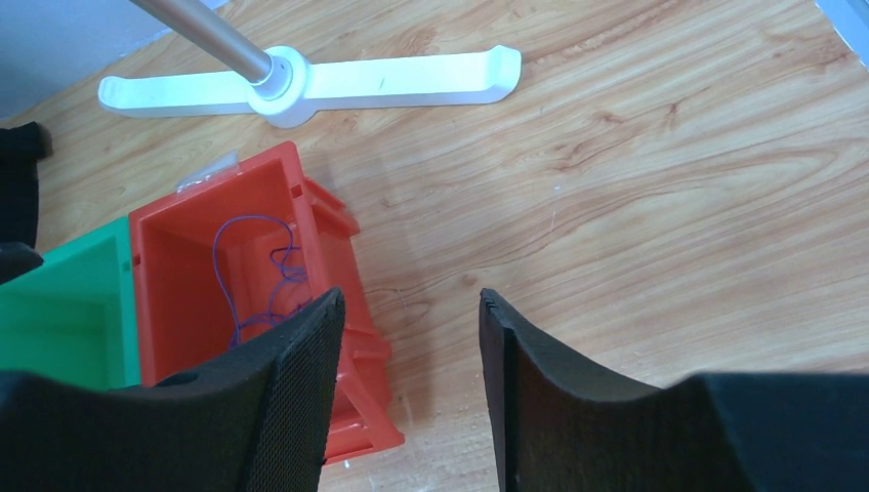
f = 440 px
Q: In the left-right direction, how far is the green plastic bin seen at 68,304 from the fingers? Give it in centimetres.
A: 26.9 left
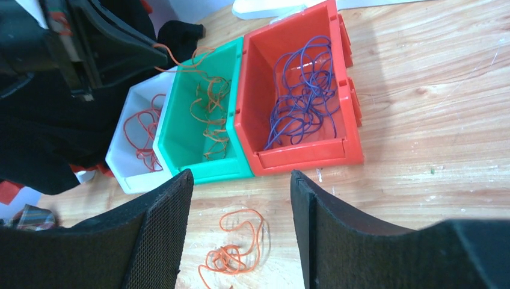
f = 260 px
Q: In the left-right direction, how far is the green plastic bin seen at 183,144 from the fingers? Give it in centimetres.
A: 9.2 left
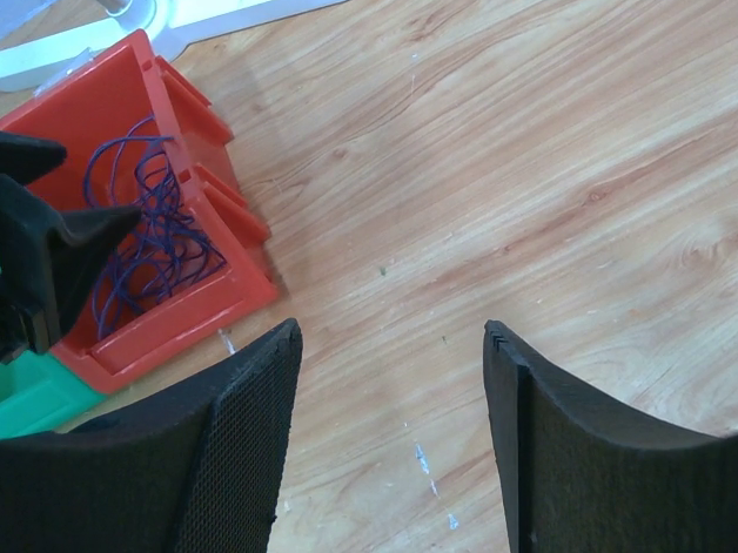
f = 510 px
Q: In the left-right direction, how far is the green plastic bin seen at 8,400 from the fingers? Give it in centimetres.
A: 22.5 left
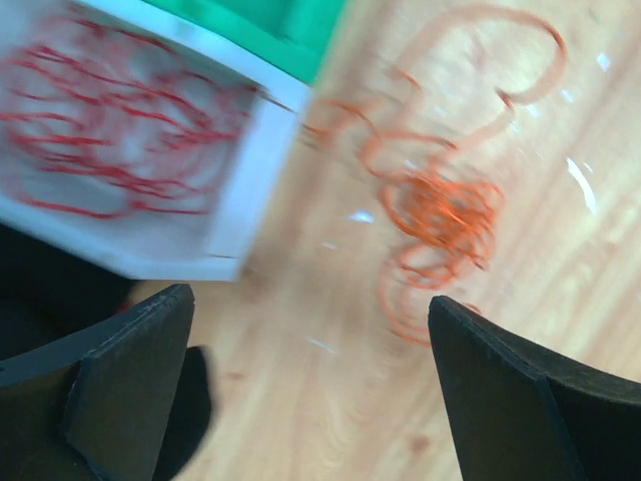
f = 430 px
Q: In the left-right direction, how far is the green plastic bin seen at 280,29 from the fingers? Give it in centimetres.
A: 1.8 left
